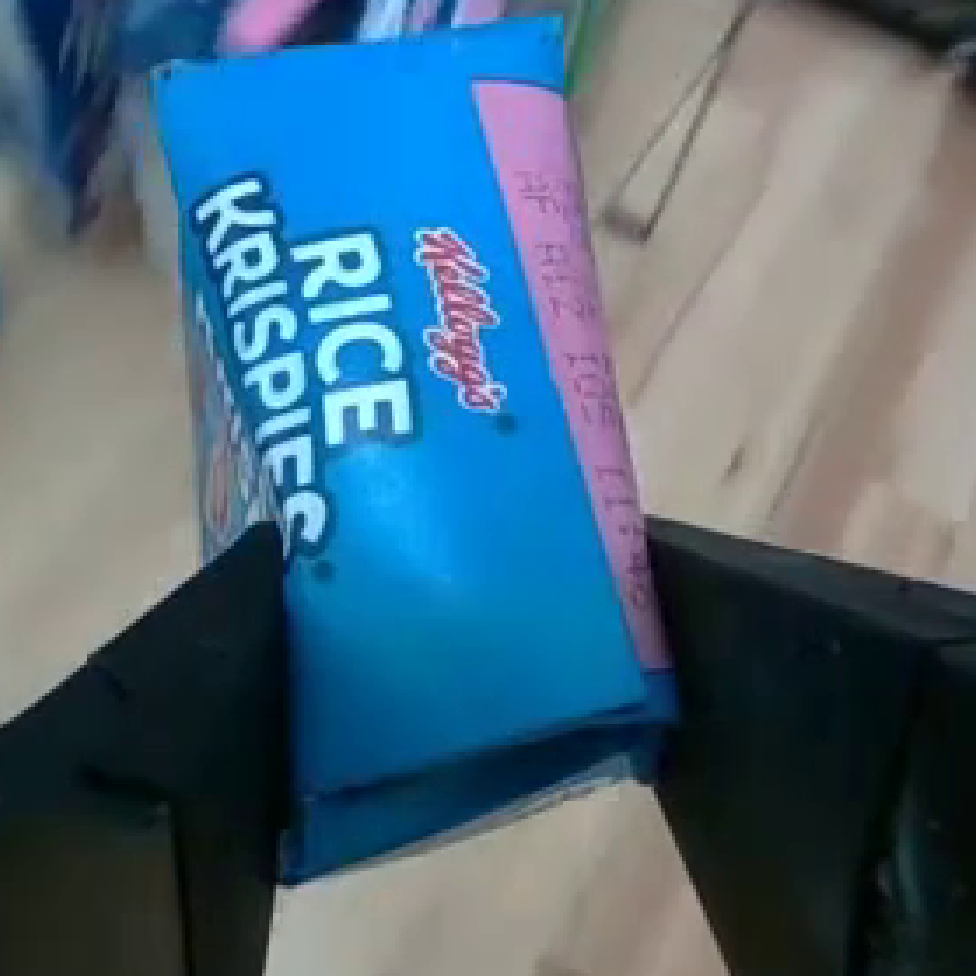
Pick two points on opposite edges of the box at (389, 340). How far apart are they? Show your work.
True size ≈ 7.0 cm
Edges: (337, 47), (476, 826)
Size in pixels = √((476 − 337)² + (826 − 47)²) = 791 px
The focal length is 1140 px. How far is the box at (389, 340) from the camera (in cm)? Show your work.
Distance from the camera = focal length × true size / size in pixels = 1140 × 7.0 / 791 = 10.1 cm
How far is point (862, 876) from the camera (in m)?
0.062
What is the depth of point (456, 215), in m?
0.101
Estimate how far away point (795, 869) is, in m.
0.070
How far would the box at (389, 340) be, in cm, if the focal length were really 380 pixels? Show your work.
Distance from the camera = focal length × true size / size in pixels = 380 × 7.0 / 791 = 3.4 cm
